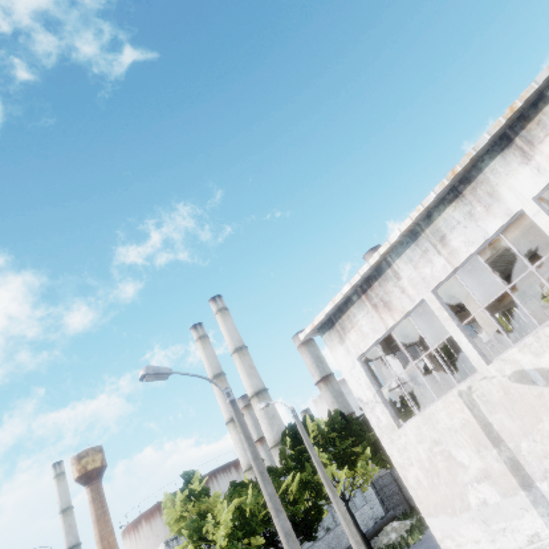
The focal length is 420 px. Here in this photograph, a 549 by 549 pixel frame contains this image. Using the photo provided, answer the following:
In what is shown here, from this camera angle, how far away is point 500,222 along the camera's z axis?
36.6ft

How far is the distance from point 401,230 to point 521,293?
19472 mm

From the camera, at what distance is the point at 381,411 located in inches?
595

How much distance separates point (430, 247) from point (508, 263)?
1590 cm

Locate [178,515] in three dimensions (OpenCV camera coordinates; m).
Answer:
(-5.19, 13.47, 27.37)

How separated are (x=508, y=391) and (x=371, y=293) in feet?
16.9

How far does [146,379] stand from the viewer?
44.3 ft

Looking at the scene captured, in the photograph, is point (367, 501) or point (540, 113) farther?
point (367, 501)

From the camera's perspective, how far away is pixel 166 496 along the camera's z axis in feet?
91.4

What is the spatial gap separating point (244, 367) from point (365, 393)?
140 ft

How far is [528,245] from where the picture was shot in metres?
24.3

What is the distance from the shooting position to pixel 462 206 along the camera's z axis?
39.3ft

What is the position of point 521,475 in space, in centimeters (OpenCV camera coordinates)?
(674, 532, 1163)

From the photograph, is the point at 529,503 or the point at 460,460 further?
the point at 460,460

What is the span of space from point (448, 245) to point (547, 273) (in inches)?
734

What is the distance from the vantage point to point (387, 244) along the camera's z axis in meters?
13.7

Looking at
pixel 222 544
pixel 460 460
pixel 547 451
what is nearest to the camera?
pixel 547 451

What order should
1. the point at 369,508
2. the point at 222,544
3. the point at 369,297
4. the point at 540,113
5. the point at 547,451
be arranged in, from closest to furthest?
the point at 540,113
the point at 547,451
the point at 369,297
the point at 222,544
the point at 369,508

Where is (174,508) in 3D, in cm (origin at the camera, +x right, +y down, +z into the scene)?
(-547, 1322, 2763)

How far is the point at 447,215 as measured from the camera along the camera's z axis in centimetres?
1236

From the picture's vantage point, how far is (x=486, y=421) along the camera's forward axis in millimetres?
12226

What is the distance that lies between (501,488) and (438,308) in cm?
509

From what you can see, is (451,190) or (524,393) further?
(451,190)
